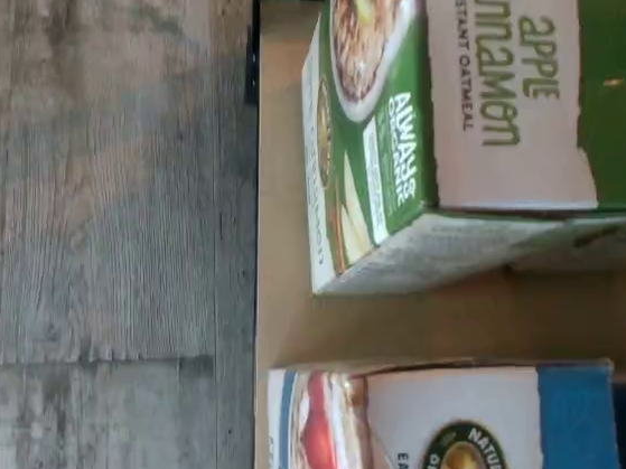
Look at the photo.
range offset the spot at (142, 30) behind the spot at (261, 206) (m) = 0.098
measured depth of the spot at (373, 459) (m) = 0.154
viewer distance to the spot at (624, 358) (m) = 0.366
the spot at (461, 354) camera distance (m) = 0.359
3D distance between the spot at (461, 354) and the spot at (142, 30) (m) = 0.302
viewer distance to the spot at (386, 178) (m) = 0.193
